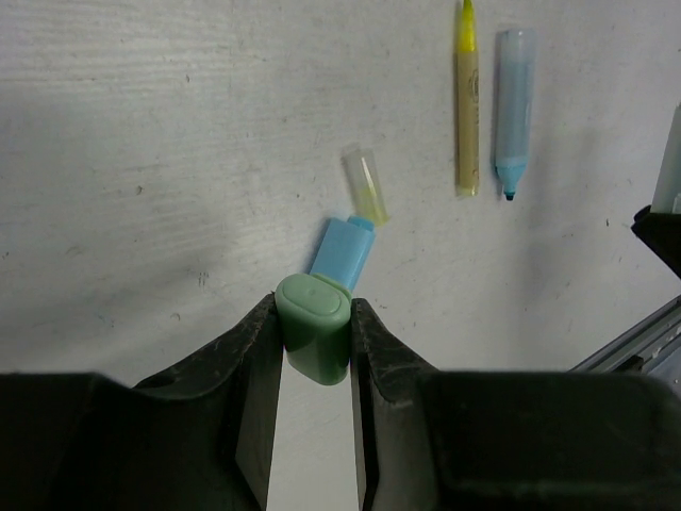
Input: What's the camera's distance to point x=51, y=155? A rough figure will do.
Output: about 140 mm
Input: Is point x=620, y=214 located more distant from the camera compared to point x=235, y=384? Reply YES or NO.
Output: YES
Input: Point x=269, y=130 or point x=389, y=318: which one is farther away from the camera?
Output: point x=389, y=318
Input: Checking: how far is point x=360, y=213 from my camera right now? A rough figure will do.
Output: about 217 mm
Input: Is it more than 98 mm from the camera to point x=321, y=89? Reply YES or NO.
Output: YES
